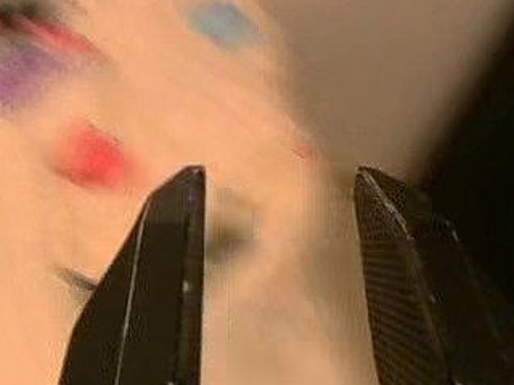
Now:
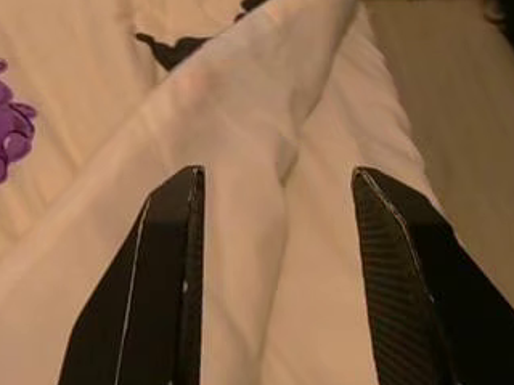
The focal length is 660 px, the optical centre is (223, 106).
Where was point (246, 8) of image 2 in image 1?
hidden
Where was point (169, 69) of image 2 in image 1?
hidden
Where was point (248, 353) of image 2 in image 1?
out of view
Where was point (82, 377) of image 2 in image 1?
on the gripper
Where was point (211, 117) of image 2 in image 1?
out of view
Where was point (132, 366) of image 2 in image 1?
on the gripper
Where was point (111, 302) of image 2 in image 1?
on the gripper
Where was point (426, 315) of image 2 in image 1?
on the gripper
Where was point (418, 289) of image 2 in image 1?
on the gripper
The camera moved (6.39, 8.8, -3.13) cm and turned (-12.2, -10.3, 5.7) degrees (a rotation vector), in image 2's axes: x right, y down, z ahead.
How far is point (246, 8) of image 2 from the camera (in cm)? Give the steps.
Same point in image 1: hidden, so can't triangulate
Depth by eye: about 61.2 cm
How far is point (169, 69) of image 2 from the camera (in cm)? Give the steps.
Same point in image 1: hidden, so can't triangulate
Depth by eye: about 56.9 cm
